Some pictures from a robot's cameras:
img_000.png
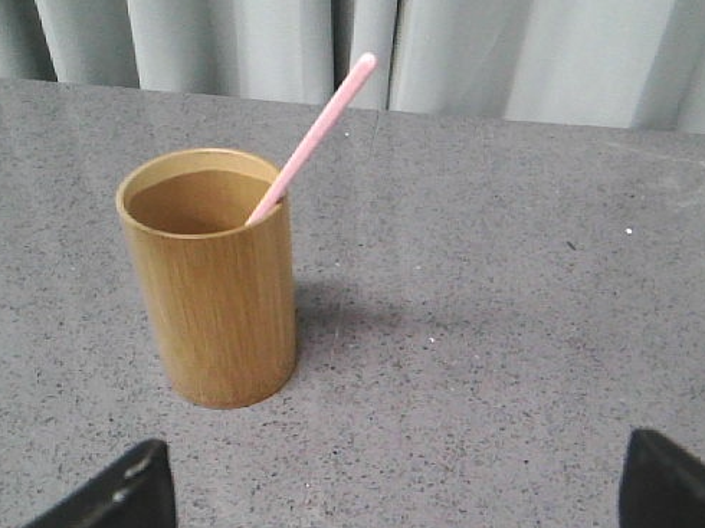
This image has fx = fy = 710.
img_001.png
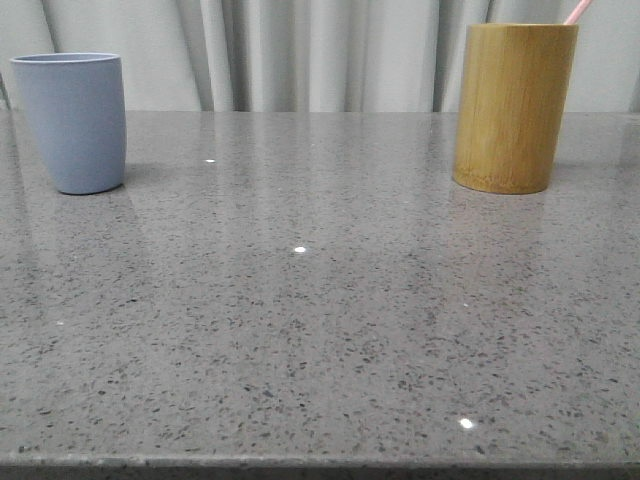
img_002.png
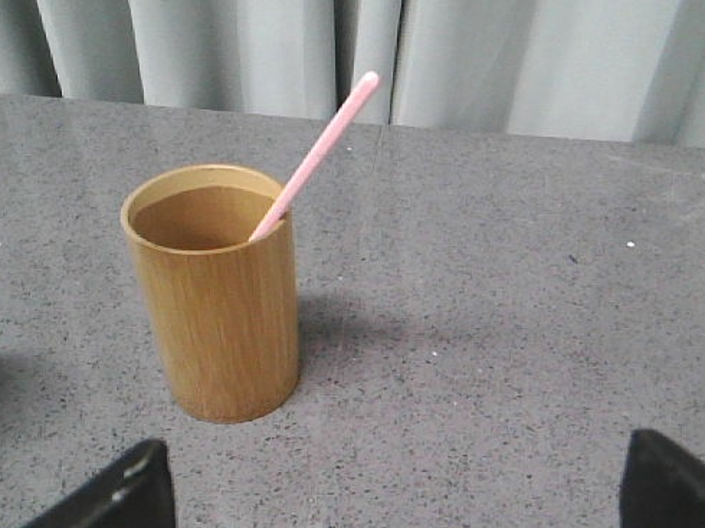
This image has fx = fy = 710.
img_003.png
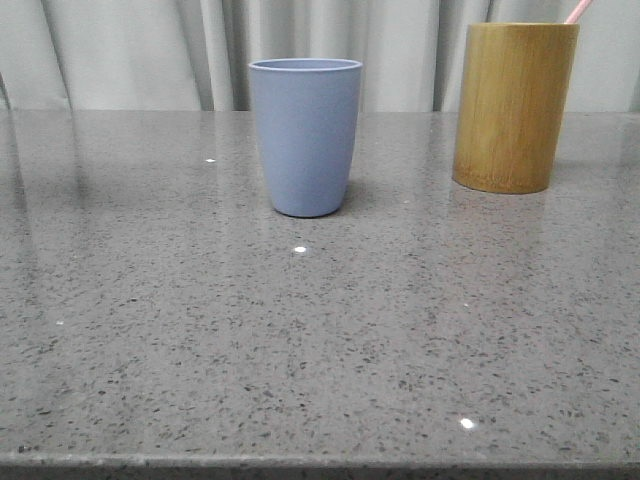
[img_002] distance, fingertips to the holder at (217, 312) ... 10 inches
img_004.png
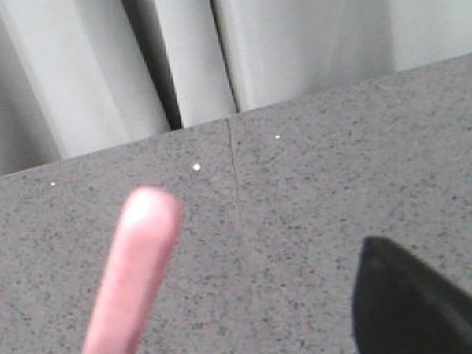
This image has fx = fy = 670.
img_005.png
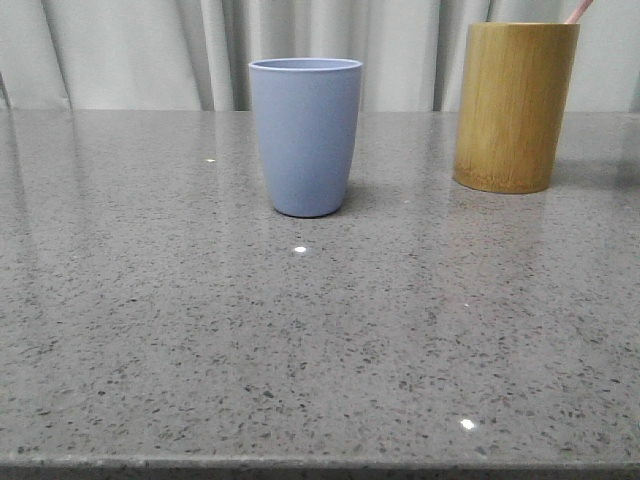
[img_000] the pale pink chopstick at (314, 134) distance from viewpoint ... 13 inches
